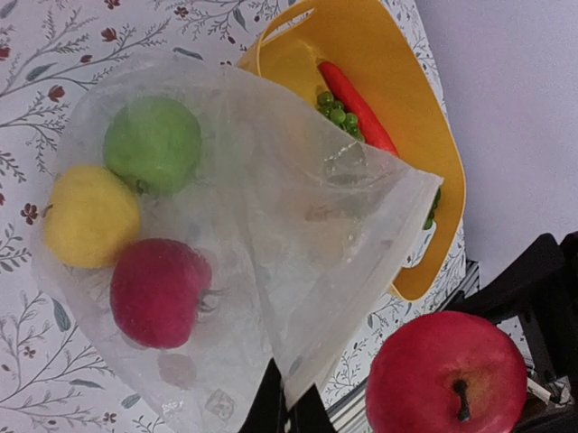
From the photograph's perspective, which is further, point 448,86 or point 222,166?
point 448,86

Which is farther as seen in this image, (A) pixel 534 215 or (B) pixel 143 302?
(A) pixel 534 215

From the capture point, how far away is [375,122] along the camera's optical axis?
0.37m

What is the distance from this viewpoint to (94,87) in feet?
0.72

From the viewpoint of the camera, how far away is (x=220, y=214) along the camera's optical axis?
0.23 metres

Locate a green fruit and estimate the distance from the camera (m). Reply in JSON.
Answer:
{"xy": [152, 144], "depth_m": 0.199}

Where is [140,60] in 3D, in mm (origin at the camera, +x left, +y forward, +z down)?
(135, 240, -141)

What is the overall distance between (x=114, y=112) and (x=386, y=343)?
25.6 cm

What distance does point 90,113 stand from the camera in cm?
21.8

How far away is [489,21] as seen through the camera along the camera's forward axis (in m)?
0.46

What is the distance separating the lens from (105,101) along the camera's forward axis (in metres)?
0.22

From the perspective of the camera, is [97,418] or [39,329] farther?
[97,418]

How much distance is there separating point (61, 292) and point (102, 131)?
0.14 metres

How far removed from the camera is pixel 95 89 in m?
0.22

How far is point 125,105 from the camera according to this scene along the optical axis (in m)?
0.22

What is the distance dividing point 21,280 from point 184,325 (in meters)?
0.16

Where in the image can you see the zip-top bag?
[298,225]

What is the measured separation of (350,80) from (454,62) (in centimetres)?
38.1

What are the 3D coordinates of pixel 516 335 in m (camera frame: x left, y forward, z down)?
(-0.408, 0.412, 0.218)
